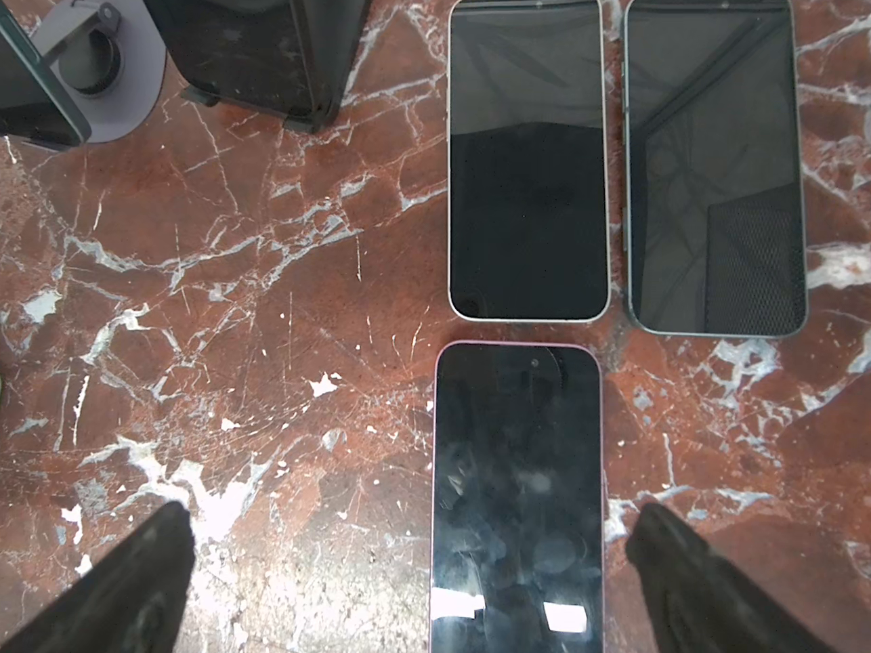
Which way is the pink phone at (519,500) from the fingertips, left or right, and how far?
5.0 cm right
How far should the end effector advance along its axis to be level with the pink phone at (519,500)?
7.0 cm
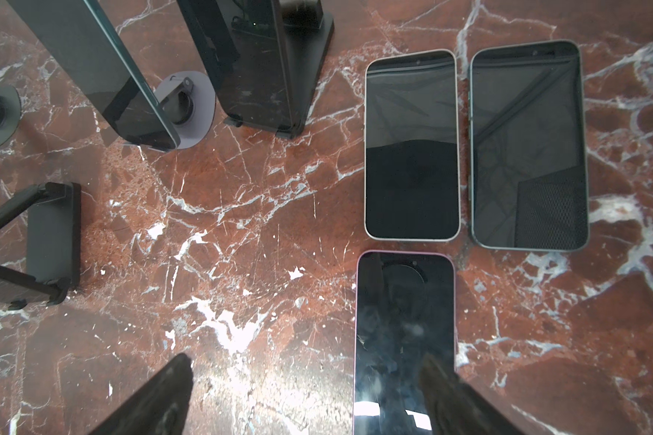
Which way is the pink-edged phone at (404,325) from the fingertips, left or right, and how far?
8.0 cm right
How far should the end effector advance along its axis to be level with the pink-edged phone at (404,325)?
7.6 cm
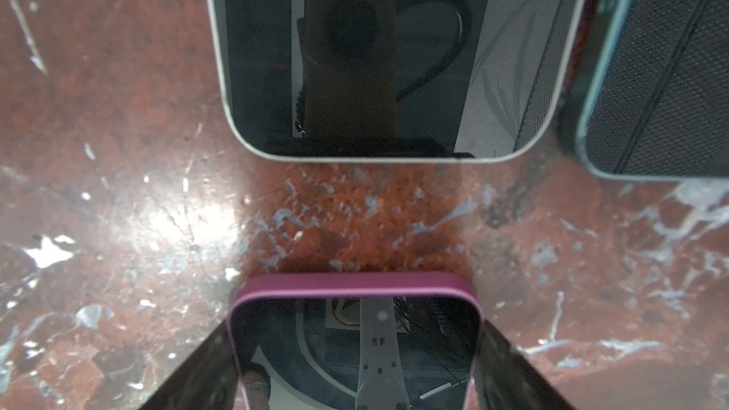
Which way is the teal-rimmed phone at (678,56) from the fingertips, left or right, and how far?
6.9 cm right
